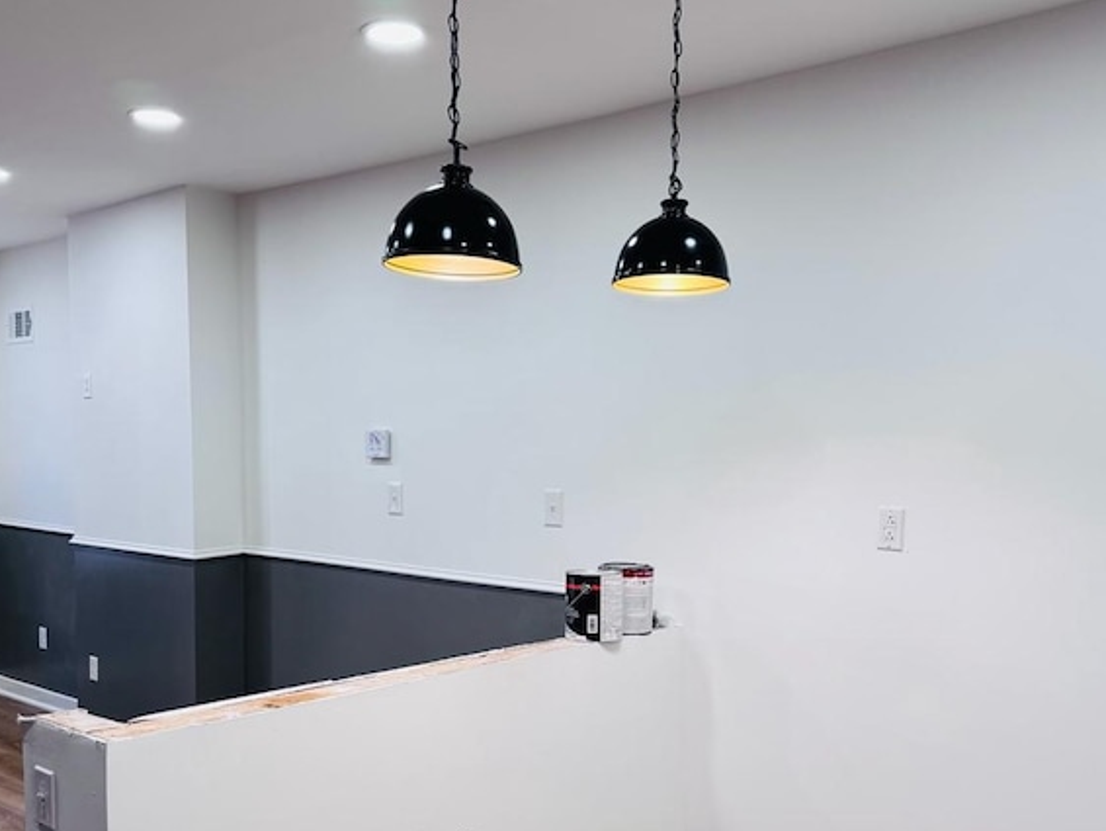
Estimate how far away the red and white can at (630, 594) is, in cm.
331.8
